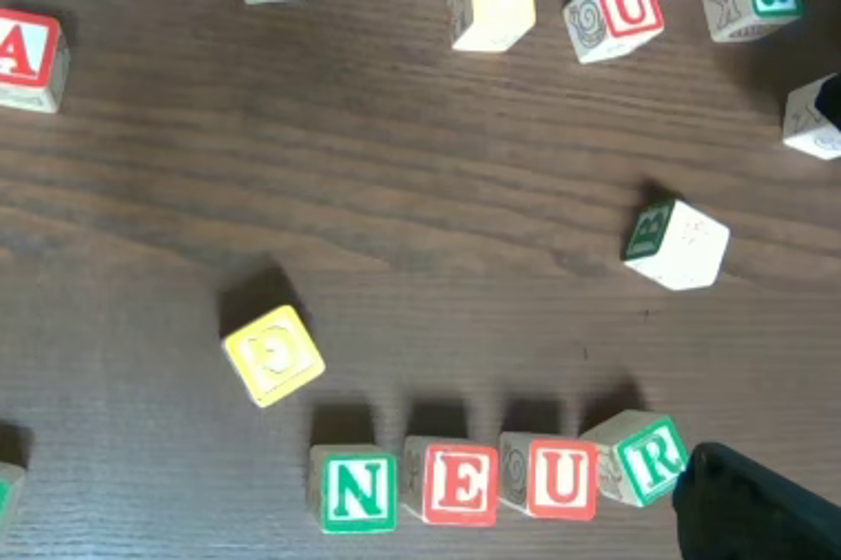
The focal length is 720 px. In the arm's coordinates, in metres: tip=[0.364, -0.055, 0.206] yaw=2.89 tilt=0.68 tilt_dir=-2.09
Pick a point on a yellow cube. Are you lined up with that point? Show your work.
Yellow cube: pixel (271, 350)
Going straight down, the gripper lands at: (212, 408)
Gap right in the image ≈ 0.019 m
Gap up in the image ≈ 0.022 m
Image right, in the arm's axes = (cos(yaw), sin(yaw)) = (cos(2.89), sin(2.89)) = (-0.969, 0.249)
Image up, in the arm's axes = (-sin(yaw), cos(yaw)) = (-0.249, -0.969)
Move = gap right × image right + gap up × image up = 0.019 × (-0.969, 0.249) + 0.022 × (-0.249, -0.969) = (-0.024, -0.017) m
Target = tip + move = (0.364, -0.055) + (-0.024, -0.017) = (0.340, -0.072) m
Distance to move = √((-0.024)² + (-0.017)²) = 0.029 m
Lined up (within 0.02 m)? 0.029 ≥ 0.02, so no
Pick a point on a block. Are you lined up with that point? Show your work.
Block: pixel (21, 56)
Going straight down, the gripper lands at: (212, 408)
Gap right in the image ≈ -0.082 m
Gap up in the image ≈ 0.133 m
Image right, in the arm's axes = (cos(yaw), sin(yaw)) = (cos(2.89), sin(2.89)) = (-0.969, 0.249)
Image up, in the arm's axes = (-sin(yaw), cos(yaw)) = (-0.249, -0.969)
Move = gap right × image right + gap up × image up = -0.082 × (-0.969, 0.249) + 0.133 × (-0.249, -0.969) = (0.046, -0.149) m
Target = tip + move = (0.364, -0.055) + (0.046, -0.149) = (0.410, -0.204) m
Distance to move = √(0.046² + (-0.149)²) = 0.156 m
Lined up (within 0.02 m)? 0.156 ≥ 0.02, so no
